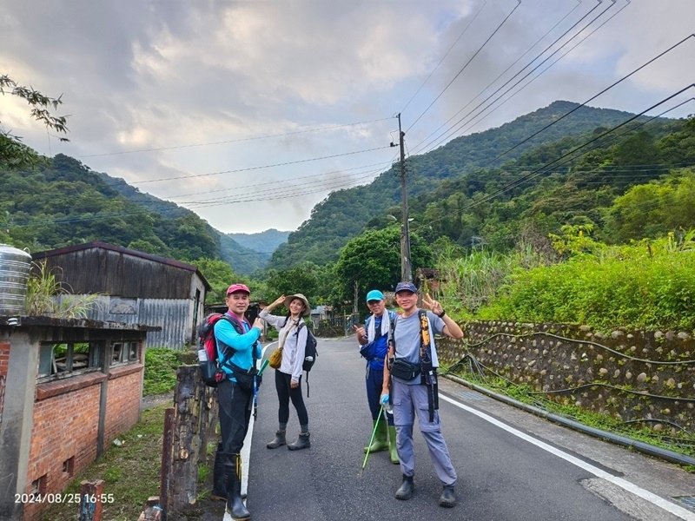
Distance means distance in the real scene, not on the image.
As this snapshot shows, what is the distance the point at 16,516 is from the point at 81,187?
5550cm

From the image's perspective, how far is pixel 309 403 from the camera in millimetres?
8352

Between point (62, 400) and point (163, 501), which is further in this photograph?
point (62, 400)

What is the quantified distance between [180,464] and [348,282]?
3872 cm

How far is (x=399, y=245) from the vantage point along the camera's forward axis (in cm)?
4094

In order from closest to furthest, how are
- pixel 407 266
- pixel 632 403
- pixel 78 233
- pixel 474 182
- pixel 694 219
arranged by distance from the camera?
pixel 632 403 < pixel 407 266 < pixel 694 219 < pixel 78 233 < pixel 474 182

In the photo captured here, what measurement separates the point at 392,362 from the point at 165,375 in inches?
467

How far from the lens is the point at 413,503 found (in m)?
3.88

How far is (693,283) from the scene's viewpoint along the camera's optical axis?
20.6 feet

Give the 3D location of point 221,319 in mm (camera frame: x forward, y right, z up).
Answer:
(3865, -1110, -519)

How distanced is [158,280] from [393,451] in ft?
61.9

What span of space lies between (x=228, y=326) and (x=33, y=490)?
2.90 m

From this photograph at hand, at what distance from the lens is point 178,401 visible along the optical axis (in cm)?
384

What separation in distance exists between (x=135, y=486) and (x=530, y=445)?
500 cm

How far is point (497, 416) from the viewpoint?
7520 mm

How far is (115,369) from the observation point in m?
7.44

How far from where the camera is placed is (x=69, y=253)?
67.1 ft

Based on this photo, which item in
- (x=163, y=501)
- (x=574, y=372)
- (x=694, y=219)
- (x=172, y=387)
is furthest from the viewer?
(x=694, y=219)

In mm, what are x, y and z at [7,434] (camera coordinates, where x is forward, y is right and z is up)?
(4102, -3192, -1635)

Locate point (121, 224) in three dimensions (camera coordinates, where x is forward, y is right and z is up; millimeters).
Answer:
(48906, -25322, 4034)

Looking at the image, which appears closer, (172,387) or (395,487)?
(395,487)

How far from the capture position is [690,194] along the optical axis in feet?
88.9

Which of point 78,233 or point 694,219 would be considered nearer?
point 694,219
